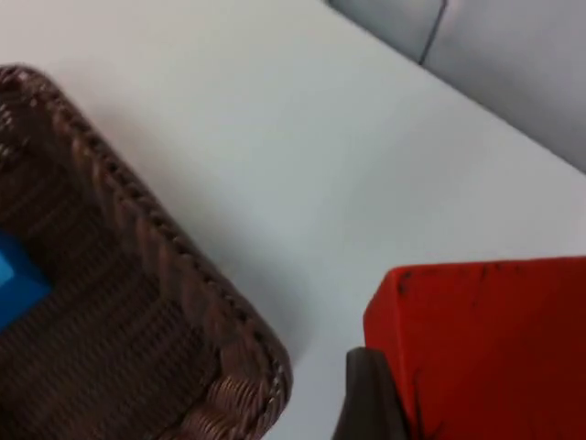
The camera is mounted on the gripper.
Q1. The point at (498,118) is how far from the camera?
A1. ~44.2 cm

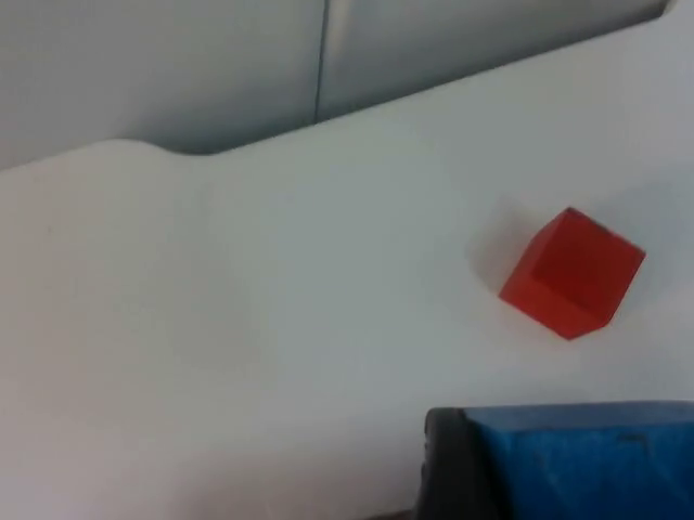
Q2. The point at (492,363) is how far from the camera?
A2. ~37.9 cm

